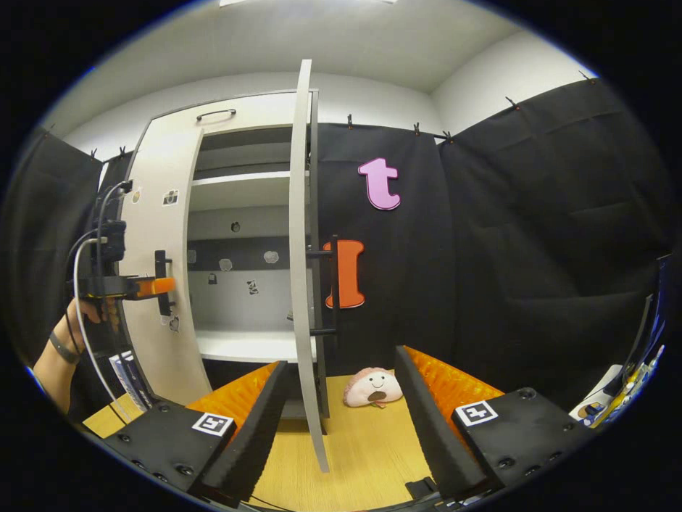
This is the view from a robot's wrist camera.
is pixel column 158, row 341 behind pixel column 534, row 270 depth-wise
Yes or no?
No.

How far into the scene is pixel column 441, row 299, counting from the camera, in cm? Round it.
91

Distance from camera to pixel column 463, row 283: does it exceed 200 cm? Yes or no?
No.

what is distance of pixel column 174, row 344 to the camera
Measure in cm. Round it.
38

